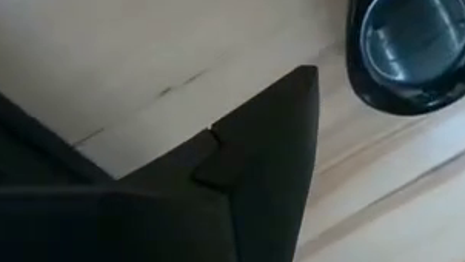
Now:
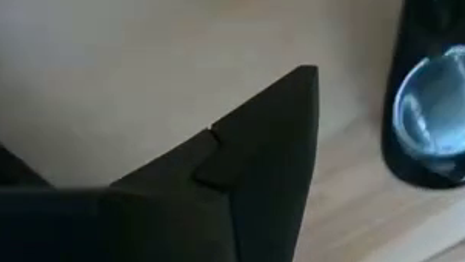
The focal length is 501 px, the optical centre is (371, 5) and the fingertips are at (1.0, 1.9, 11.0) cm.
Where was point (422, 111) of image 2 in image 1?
[389, 40]
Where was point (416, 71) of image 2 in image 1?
[378, 0]
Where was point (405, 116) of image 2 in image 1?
[372, 45]
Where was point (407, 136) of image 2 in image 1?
[374, 64]
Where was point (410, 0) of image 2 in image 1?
out of view
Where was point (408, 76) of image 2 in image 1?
[371, 5]
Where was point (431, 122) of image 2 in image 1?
[398, 51]
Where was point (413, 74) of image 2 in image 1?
[376, 3]
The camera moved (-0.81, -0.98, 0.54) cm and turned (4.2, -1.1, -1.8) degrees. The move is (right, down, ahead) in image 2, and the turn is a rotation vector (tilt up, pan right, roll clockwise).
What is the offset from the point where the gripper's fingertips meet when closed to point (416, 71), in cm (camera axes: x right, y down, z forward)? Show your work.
Same point in image 1: (378, 0)
Lens distortion: small
Without the rotation = (378, 0) rotated by (-4.2, 1.1, 1.8) degrees = (387, 37)
Shift in y = 37 - 71 = -34 px
Pixels from centre = 37 - 5 = 32 px
Depth = (focal length * move down - pixels from centre * move ahead) / shift = (501 * (-0.98) - 32 * 0.54) / (-34) = (-490.98 - 17.28) / (-34) = -508.26 / (-34) = 14.9 cm
Right of the camera = (x - centre x) * depth / focal length = (416 - 371) * 14.9 / 501 = 1.3 cm
Down from the camera = (y - centre y) * depth / focal length = (71 - 5) * 14.9 / 501 = 2.0 cm
Offset = (right, down, depth) - fingertips = (1.3, 2.0, 14.9) - (1.0, 1.9, 11.0) = (0.3, 0.1, 3.9) cm
Between the fingers? no
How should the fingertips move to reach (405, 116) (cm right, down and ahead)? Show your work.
Same point in image 1: (372, 45)
Lens distortion: small
Without the rotation = (372, 45) rotated by (-4.2, 1.1, 1.8) degrees = (380, 82)
Shift in y = 82 - 116 = -34 px
Pixels from centre = 82 - 5 = 77 px
Depth = (focal length * move down - pixels from centre * move ahead) / shift = (501 * (-0.98) - 77 * 0.54) / (-34) = (-490.98 - 41.58) / (-34) = -532.56 / (-34) = 15.7 cm
Right of the camera = (x - centre x) * depth / focal length = (405 - 371) * 15.7 / 501 = 1.1 cm
Down from the camera = (y - centre y) * depth / focal length = (116 - 5) * 15.7 / 501 = 3.5 cm
Offset = (right, down, depth) - fingertips = (1.1, 3.5, 15.7) - (1.0, 1.9, 11.0) = (0.1, 1.6, 4.7) cm
Between the fingers? no
